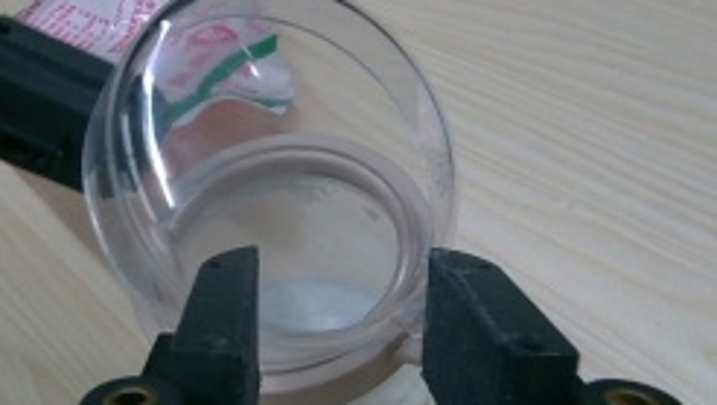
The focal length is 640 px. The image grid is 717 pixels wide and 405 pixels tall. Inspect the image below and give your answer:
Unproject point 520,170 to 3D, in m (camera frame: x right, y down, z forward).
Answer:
(0.070, -0.013, 0.291)

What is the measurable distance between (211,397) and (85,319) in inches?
8.49

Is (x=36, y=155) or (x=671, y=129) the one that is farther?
(x=671, y=129)

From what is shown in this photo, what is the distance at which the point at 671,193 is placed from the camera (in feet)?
0.910

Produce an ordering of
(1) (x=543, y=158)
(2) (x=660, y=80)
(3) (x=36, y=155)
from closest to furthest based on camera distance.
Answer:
1. (3) (x=36, y=155)
2. (1) (x=543, y=158)
3. (2) (x=660, y=80)

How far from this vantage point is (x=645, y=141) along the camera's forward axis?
296 mm

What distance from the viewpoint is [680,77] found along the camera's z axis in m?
0.320

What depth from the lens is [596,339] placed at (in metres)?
0.238

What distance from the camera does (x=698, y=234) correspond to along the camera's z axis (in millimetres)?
264

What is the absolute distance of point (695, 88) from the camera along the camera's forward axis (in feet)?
1.031

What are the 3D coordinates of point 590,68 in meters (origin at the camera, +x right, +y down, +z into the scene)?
(0.111, -0.064, 0.328)

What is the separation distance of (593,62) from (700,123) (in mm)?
58

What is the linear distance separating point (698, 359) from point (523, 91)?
147mm

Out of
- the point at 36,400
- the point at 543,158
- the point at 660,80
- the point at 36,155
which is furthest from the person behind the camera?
the point at 660,80

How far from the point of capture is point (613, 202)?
27.7 cm

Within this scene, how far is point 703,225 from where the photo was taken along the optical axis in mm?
266

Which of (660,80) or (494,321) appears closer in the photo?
(494,321)

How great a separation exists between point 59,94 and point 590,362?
7.71 inches

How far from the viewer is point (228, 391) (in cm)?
6.9

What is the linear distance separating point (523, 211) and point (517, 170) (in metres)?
0.023

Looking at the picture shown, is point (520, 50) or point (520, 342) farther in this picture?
point (520, 50)

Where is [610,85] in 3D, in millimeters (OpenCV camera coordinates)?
(118, -54, 320)

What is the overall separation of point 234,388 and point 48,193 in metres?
0.278
